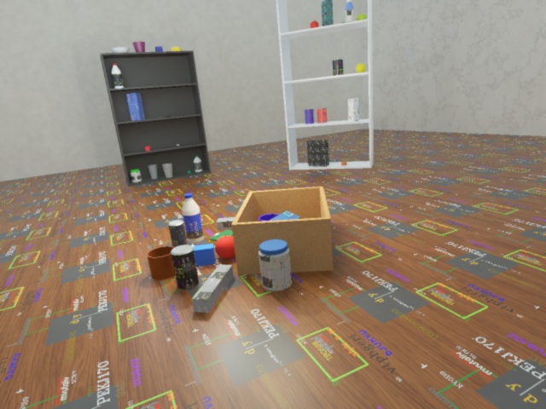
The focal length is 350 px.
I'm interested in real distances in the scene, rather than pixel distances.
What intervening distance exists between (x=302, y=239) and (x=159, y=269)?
468 millimetres

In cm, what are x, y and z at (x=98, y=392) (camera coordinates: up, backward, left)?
(-37.1, -68.9, 34.4)

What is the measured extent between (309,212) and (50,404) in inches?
40.26

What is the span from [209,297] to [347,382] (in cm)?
41.9

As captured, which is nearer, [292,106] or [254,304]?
[254,304]

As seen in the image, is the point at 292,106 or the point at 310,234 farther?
the point at 292,106

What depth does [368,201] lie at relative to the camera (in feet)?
5.702

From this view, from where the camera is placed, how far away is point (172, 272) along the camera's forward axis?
44.83 inches

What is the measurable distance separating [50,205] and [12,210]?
227mm

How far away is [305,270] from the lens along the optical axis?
3.580 feet

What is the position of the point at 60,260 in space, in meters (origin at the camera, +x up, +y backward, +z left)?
(-0.218, -1.366, 0.831)

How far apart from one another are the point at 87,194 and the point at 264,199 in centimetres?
168.3

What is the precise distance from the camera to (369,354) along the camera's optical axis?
2.362ft

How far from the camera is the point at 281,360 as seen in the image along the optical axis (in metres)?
0.727

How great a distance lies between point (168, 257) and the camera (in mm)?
1120

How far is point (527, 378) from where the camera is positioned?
0.627 metres

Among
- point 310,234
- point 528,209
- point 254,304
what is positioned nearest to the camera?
point 254,304

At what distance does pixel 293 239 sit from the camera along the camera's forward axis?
1064 mm

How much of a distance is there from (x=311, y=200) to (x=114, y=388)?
0.950 meters

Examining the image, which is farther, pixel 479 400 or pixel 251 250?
pixel 251 250

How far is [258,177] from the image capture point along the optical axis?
2.541 meters

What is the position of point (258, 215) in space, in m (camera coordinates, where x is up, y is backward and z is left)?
(-0.045, -1.460, 0.059)

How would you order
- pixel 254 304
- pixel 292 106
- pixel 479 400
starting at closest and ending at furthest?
1. pixel 479 400
2. pixel 254 304
3. pixel 292 106
